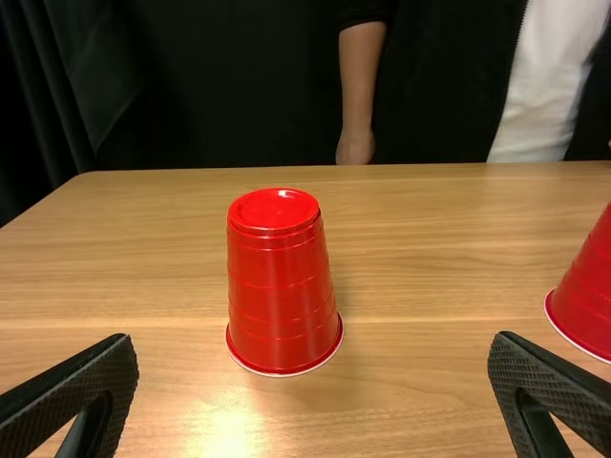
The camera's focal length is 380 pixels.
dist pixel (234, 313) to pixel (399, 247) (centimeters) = 20.9
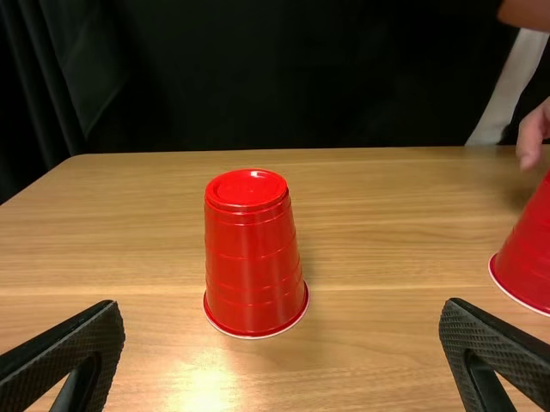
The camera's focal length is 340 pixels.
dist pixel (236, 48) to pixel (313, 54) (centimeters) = 13.4
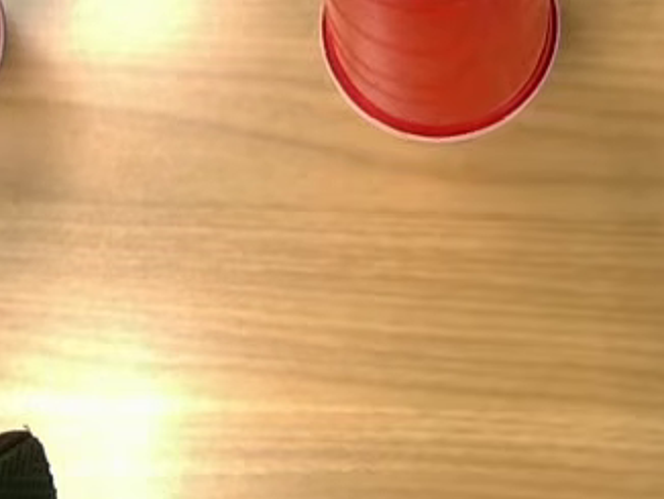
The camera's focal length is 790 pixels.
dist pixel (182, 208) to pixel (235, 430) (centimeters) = 9.0
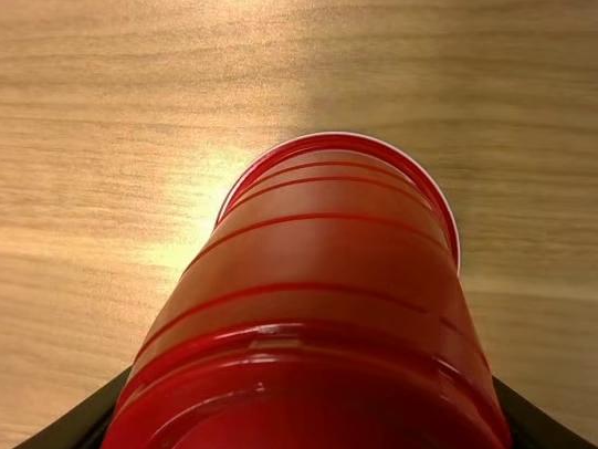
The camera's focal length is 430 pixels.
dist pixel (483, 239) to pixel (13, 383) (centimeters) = 21.2
